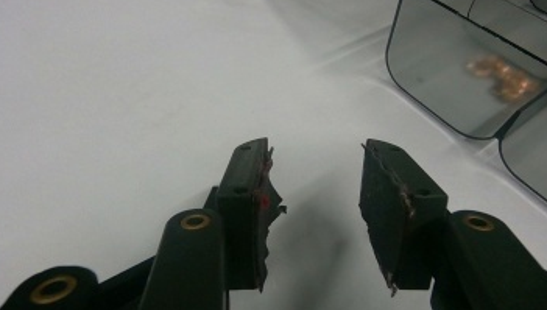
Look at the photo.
Between the spot at pixel (x=332, y=33) and the spot at pixel (x=402, y=98), the one lying at greater depth is the spot at pixel (x=332, y=33).
In this image, the depth of the spot at pixel (x=243, y=122) is roughly 14.7 cm.
The camera sees the spot at pixel (x=370, y=212) at a depth of 8.9 cm.
